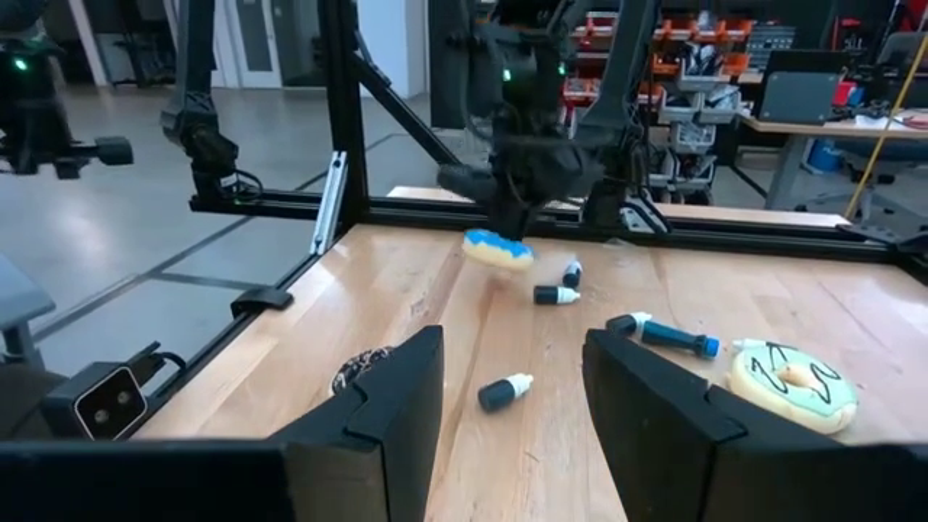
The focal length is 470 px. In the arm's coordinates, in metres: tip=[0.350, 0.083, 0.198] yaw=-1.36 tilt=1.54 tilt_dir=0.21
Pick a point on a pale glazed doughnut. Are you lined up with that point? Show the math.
Pale glazed doughnut: at (780, 379)
Spot straight below the gripper: below the picture
Error right in the picture ≈ 0.224 m
Error up in the picture ≈ 0.196 m
Picture right, in the arm's axes = (cos(yaw), sin(yaw)) = (cos(-1.36), sin(-1.36)) = (0.209, -0.978)
Picture up, in the arm's axes = (-sin(yaw), cos(yaw)) = (0.978, 0.209)
Move = error right × picture right + error up × picture up = 0.224 × (0.209, -0.978) + 0.196 × (0.978, 0.209) = (0.239, -0.178) m
New position = tip + move = (0.350, 0.083) + (0.239, -0.178) = (0.589, -0.095) m
Distance to move = √(0.239² + (-0.178)²) = 0.298 m
Lined up (within 0.02 m)? 0.298 ≥ 0.02, so no
